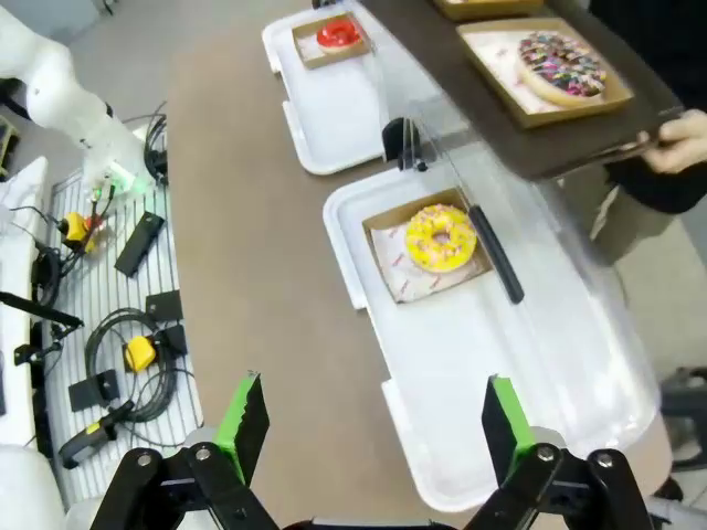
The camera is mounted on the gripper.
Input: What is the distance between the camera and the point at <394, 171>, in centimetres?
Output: 56.5 cm
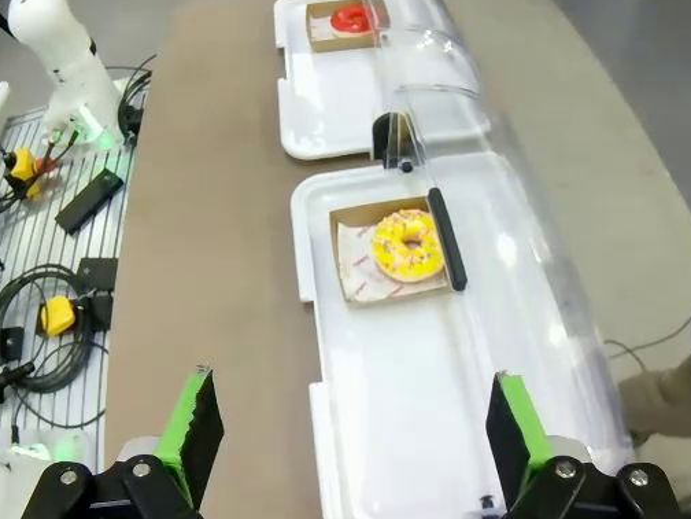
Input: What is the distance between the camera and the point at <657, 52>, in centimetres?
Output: 214.3 cm
